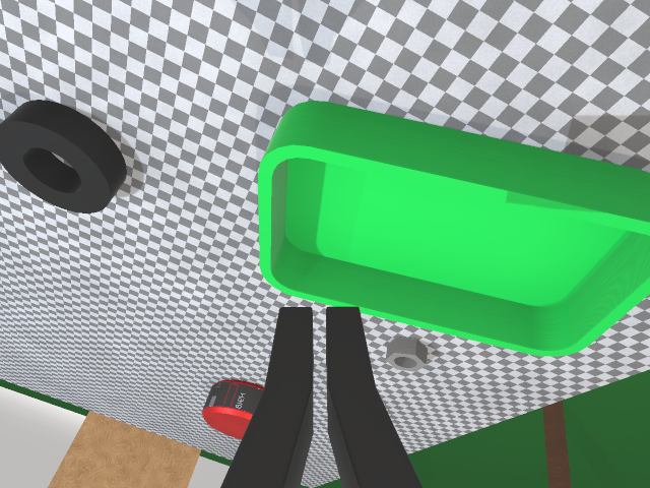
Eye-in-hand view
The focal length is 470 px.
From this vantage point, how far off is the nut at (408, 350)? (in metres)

The depth is 0.334 metres.

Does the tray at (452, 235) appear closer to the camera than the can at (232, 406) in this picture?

Yes.

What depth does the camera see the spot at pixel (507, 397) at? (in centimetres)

Its depth is about 37.7 centimetres.

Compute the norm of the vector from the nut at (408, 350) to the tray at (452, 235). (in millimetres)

Close to 118 millimetres.

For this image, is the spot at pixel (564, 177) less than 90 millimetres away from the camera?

No.

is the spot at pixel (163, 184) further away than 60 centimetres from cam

No.

